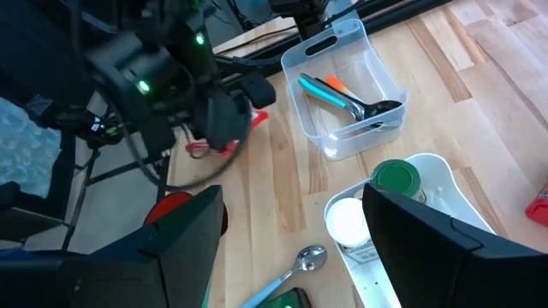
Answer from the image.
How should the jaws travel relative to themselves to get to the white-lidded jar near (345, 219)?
5.8 cm to the right, then 9.5 cm down, then 12.6 cm forward
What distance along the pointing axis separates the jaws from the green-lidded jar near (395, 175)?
about 14.1 cm
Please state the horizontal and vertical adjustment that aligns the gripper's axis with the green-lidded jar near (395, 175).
10.5 cm to the right, then 5.7 cm down
